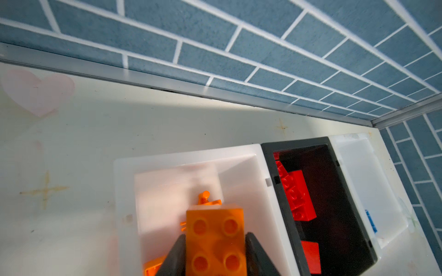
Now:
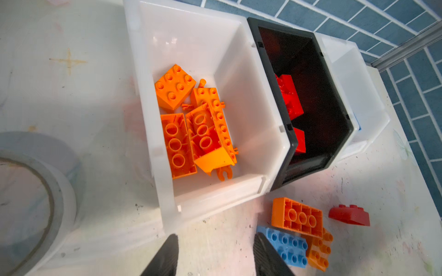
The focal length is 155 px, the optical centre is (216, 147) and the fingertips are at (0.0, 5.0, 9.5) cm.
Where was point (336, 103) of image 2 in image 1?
[356, 225]
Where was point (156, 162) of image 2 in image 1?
out of view
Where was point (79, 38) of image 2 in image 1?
[63, 155]
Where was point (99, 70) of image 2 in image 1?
[83, 195]
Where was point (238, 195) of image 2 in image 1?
out of view
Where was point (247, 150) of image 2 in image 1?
out of view
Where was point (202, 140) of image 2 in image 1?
out of view
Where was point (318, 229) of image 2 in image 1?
out of view
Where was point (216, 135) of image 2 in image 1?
out of view
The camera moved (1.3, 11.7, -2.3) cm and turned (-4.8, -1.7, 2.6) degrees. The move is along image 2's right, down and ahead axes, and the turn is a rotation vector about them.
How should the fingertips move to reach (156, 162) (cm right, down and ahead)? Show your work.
Match in image 1: out of view, so can't triangulate
Depth ≈ 9.9 cm
Right of the camera = (x − centre x) × depth / focal length = (156 − 216) × 9.9 / 155 = -3.8 cm
Down from the camera = (y − centre y) × depth / focal length = (162 − 147) × 9.9 / 155 = 1.0 cm
From the fingertips = (right, down, depth) − fingertips = (-3.8, 1.0, 9.9) − (0.0, 5.0, 9.5) = (-3.8, -4.0, 0.4) cm
Between the fingers? no
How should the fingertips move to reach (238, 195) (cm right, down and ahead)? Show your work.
Match in image 1: out of view, so can't triangulate
Depth ≈ 15.9 cm
Right of the camera ≈ 2.3 cm
Down from the camera ≈ 4.6 cm
From the fingertips = (right, down, depth) − fingertips = (2.3, 4.6, 15.9) − (0.0, 5.0, 9.5) = (2.3, -0.4, 6.4) cm
Between the fingers? no
